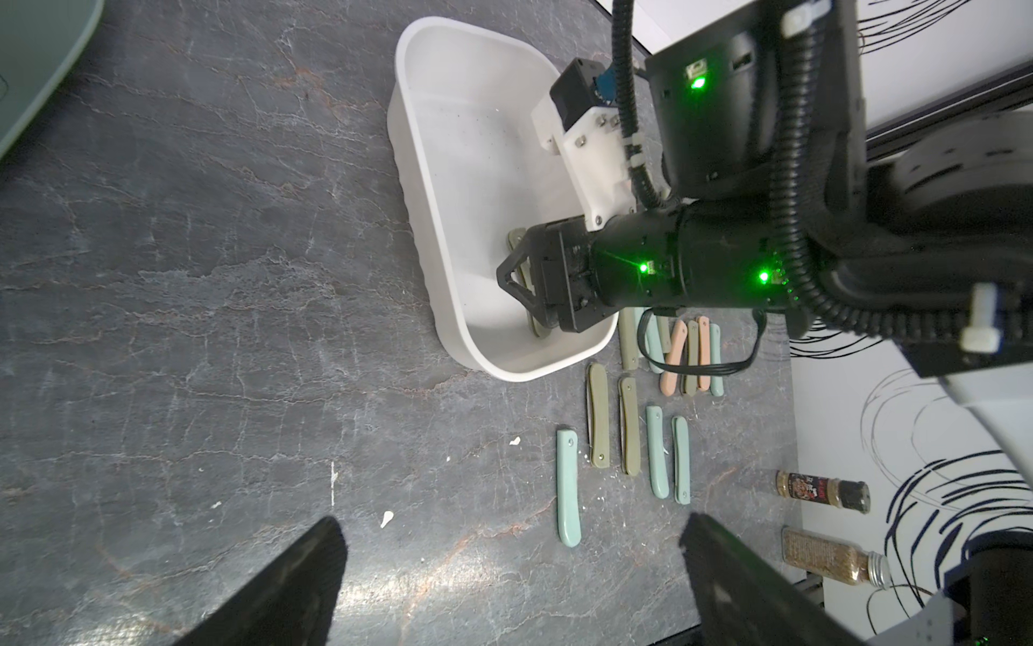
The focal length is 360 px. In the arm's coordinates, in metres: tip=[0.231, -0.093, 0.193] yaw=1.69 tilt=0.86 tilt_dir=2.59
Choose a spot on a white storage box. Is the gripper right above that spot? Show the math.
White storage box: at (425, 168)
Spot straight below the gripper: (351, 446)
Offset right in the image ≈ 0.018 m
Offset up in the image ≈ 0.163 m
Image right, in the arm's axes = (cos(yaw), sin(yaw)) = (cos(1.69), sin(1.69)) = (-0.119, 0.993)
Image up, in the arm's axes = (-sin(yaw), cos(yaw)) = (-0.993, -0.119)
Move = offset right × image right + offset up × image up = 0.018 × (-0.119, 0.993) + 0.163 × (-0.993, -0.119) = (-0.164, -0.002) m
New position = tip + move = (0.231, -0.093) + (-0.164, -0.002) = (0.067, -0.095) m
Distance to move = √((-0.164)² + (-0.002)²) = 0.164 m
Lined up (within 0.02 m)? 0.164 ≥ 0.02, so no
